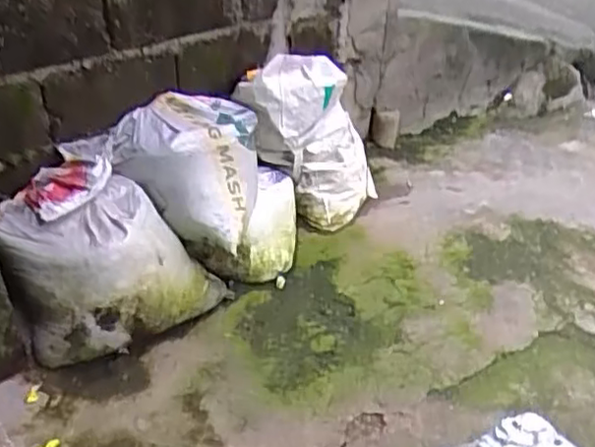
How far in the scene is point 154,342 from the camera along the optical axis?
1660mm

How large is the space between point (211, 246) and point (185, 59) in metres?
0.694

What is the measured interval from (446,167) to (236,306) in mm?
1185

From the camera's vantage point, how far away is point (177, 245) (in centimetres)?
167.4

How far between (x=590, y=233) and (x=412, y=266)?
0.718 metres

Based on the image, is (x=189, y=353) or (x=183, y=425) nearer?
(x=183, y=425)

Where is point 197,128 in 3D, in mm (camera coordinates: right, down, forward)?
(-257, -244, 1713)

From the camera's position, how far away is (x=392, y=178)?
2.411m

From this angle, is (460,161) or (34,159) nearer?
(34,159)

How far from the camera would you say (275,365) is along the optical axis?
1698mm

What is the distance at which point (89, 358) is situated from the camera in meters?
1.604

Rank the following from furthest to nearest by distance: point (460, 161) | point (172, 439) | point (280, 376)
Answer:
point (460, 161), point (280, 376), point (172, 439)

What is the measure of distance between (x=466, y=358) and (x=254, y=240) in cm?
66.7

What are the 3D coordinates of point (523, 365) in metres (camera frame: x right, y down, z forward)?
(0.604, 0.379, 1.755)

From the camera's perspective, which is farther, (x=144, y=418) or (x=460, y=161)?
(x=460, y=161)

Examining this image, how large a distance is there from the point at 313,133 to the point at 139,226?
2.094 feet

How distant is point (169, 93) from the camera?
1.807 meters

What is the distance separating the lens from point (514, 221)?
232.1cm

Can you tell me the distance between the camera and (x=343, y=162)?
2.081 meters

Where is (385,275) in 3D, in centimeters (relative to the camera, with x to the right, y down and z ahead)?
(26.1, 15.4, 196.8)

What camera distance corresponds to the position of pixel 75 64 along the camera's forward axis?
1.682m

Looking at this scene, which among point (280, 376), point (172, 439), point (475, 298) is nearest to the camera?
point (172, 439)

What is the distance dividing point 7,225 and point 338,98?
0.947 m
